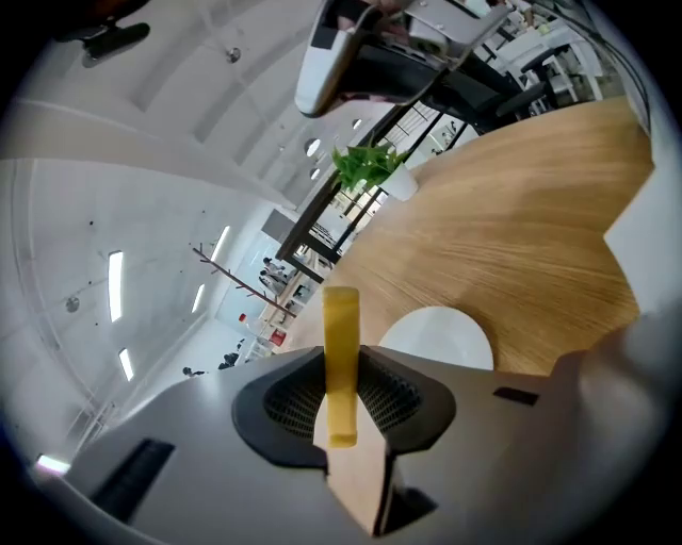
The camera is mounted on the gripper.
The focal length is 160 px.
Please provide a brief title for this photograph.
Gripper Holding a Block Above a Table
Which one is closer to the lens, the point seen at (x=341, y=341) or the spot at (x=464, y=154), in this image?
the point seen at (x=341, y=341)
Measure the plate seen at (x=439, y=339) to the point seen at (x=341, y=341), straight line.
15.3 cm
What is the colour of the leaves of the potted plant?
The leaves of the potted plant are green.
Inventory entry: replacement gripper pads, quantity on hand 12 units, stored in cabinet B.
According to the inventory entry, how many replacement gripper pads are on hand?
There are 12 units of replacement gripper pads on hand.
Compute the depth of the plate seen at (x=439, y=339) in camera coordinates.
16.9 cm
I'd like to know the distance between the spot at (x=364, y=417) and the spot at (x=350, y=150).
64.5 cm
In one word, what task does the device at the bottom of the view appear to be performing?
Grasping
